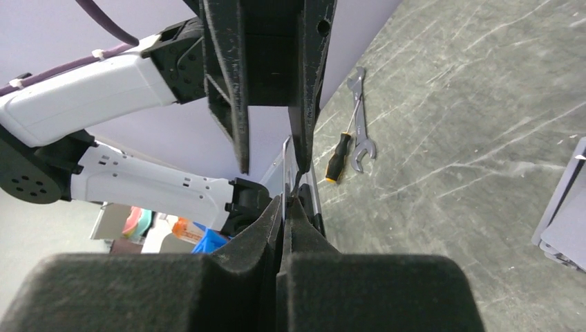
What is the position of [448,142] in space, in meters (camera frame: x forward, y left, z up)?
(0.325, -0.163, 0.024)

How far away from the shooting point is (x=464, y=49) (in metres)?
0.352

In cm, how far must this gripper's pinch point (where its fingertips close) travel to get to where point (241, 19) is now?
10.0

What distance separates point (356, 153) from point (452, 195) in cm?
17.7

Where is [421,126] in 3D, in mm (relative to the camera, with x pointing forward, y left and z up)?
(368, -152, 47)

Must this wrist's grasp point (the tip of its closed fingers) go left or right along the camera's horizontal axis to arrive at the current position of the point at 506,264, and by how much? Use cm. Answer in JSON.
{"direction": "right", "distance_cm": 16.9}

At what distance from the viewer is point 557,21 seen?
266 millimetres

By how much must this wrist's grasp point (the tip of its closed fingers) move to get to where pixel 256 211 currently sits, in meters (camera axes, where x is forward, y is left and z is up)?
(0.293, 0.057, -0.050)

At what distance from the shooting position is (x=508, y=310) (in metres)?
0.221

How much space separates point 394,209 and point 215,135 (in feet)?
1.590

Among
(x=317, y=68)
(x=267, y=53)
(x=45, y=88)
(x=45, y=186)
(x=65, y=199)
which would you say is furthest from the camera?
(x=65, y=199)

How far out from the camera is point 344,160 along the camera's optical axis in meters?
0.492

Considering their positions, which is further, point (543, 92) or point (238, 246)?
point (543, 92)

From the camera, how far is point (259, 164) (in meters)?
0.799

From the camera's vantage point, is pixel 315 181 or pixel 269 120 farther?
pixel 269 120

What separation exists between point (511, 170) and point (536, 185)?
2.4 cm

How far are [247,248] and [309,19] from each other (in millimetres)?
136

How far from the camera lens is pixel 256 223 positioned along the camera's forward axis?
106mm

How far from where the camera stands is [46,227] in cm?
249.3

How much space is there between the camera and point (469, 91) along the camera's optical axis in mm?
324

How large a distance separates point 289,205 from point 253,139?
62.8 centimetres

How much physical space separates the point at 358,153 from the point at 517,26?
235mm

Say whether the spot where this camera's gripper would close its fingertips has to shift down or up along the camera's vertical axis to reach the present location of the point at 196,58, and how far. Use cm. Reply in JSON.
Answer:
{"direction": "up", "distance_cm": 11.3}

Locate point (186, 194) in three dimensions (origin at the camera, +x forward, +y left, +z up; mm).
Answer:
(413, 154, -41)

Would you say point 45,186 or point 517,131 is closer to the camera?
point 517,131

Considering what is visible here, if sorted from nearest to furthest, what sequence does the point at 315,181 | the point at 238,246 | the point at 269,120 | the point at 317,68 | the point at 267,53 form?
the point at 238,246, the point at 317,68, the point at 267,53, the point at 315,181, the point at 269,120

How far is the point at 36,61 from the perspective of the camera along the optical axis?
59.2cm
